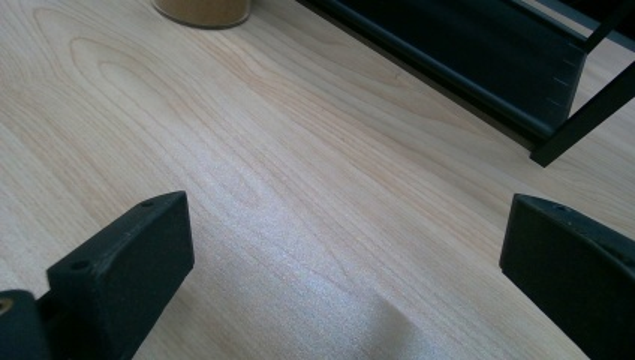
Pixel x=354, y=302 has a depth from the camera of 3.1 in.
Relative to pixel x=48, y=167, pixel x=105, y=62 is further back by 1.0 in.
A straight line from pixel x=62, y=246 to pixel x=354, y=302 would be 2.7 in long.
Straight-line distance, pixel x=48, y=167 to pixel x=436, y=291: 4.1 in.
